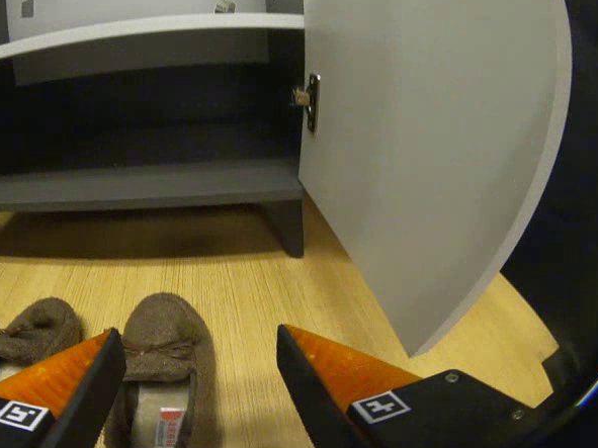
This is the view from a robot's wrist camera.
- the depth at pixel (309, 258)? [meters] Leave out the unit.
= 0.435
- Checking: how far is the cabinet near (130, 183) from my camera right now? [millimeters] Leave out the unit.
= 331
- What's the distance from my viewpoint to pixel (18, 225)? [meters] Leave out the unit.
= 0.386
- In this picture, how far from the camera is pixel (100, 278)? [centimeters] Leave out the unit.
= 34.3
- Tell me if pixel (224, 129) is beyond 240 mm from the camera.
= Yep
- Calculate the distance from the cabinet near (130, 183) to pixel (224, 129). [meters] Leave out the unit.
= 0.214
